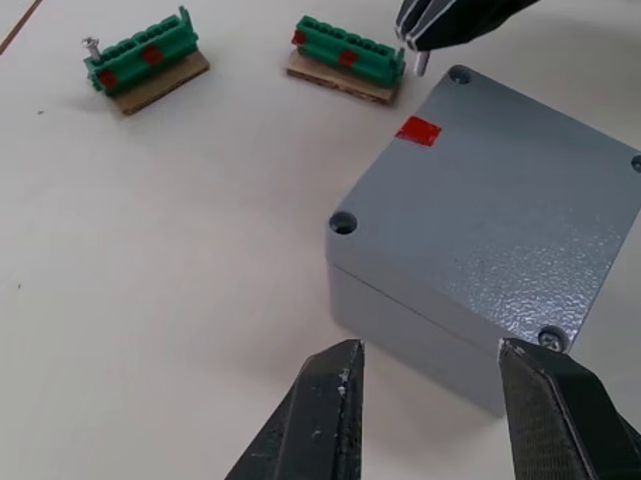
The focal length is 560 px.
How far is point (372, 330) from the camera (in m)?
0.183
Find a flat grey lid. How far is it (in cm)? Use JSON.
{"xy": [493, 217], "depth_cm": 15.5}
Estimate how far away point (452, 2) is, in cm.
16.2
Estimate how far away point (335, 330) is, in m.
0.196
